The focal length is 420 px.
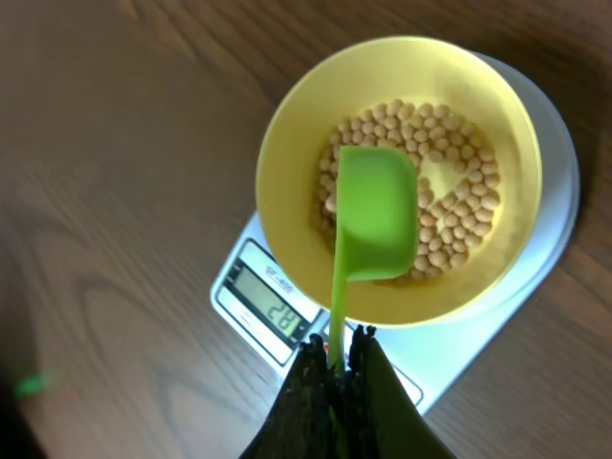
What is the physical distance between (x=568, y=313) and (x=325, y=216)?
13.8cm

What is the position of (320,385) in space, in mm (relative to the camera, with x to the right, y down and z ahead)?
(3, 29, 77)

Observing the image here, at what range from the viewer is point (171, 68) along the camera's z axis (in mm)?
326

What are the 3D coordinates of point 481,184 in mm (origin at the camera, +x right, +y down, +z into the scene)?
(82, -21, 188)

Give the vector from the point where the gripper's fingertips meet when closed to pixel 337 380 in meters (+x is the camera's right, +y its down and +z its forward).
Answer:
(0.001, -0.005, -0.014)

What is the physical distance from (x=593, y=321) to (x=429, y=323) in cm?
11.2

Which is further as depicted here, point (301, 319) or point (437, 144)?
point (301, 319)

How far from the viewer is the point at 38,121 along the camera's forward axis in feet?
1.291

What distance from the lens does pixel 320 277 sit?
0.195 meters

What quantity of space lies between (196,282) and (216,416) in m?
0.099

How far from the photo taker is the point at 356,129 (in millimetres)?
213

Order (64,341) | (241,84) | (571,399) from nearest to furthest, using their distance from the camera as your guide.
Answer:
(571,399), (241,84), (64,341)

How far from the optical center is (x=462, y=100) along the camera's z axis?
0.600 feet

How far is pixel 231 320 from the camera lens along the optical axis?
0.928 feet

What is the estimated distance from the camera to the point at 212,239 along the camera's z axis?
30.9 centimetres

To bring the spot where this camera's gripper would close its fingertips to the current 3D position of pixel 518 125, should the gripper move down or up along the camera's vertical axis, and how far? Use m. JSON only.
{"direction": "up", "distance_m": 0.074}

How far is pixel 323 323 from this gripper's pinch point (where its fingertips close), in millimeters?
155

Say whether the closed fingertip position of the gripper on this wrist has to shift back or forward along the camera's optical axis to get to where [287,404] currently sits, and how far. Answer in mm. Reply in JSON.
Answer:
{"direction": "back", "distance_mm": 22}

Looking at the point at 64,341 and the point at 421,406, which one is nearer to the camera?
the point at 421,406

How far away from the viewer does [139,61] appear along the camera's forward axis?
1.116 feet

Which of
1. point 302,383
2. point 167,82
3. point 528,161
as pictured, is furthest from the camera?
point 167,82

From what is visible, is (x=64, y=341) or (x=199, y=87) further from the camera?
(x=64, y=341)

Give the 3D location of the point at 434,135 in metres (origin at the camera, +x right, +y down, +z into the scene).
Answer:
(0.062, -0.045, 0.196)

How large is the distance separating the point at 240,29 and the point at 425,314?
242 millimetres

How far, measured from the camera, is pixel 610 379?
20.2 cm

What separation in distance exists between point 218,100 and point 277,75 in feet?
0.165

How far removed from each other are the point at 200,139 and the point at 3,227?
0.816ft
